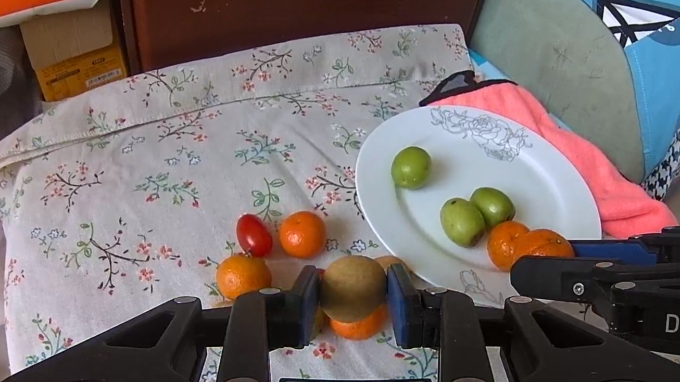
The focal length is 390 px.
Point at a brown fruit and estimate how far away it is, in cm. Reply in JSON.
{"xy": [354, 282], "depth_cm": 14.1}
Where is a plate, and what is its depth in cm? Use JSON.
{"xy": [476, 148], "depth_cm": 33.3}
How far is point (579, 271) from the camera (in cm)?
12.7
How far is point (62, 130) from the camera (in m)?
0.27
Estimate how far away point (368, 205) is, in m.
0.26
